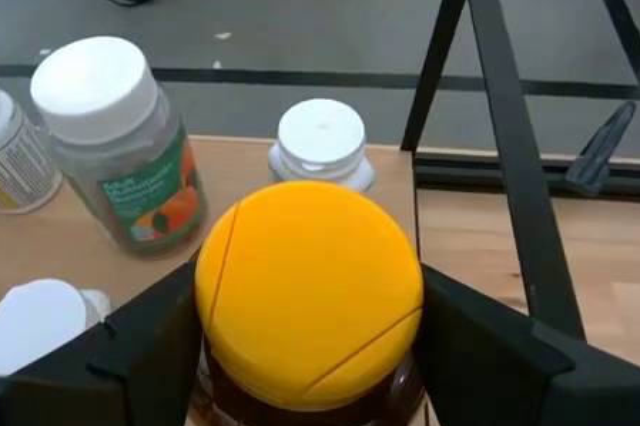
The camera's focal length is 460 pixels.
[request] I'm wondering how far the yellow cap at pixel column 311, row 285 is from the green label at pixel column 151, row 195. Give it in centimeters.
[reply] Roughly 15.0 cm in a straight line.
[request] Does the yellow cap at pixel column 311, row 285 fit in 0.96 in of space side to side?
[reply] no
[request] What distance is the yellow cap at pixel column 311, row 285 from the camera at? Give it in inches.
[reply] Roughly 3.5 in from the viewpoint.
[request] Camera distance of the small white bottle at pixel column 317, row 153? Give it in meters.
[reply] Its depth is about 0.202 m.
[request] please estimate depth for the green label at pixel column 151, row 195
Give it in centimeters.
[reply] Looks like 22.5 cm.
